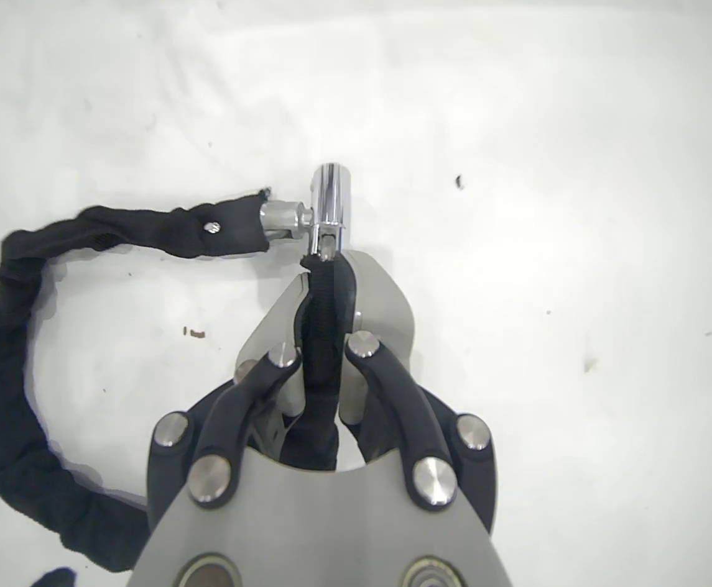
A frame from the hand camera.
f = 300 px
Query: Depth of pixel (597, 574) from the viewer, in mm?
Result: 168 millimeters
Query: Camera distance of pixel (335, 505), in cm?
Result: 5.6 centimeters
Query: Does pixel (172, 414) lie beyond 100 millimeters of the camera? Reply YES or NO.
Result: NO
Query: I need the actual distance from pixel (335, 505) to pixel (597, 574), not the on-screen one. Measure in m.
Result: 0.222 meters
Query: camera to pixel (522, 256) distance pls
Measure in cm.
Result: 16.0 centimeters
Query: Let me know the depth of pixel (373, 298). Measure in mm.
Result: 102 millimeters
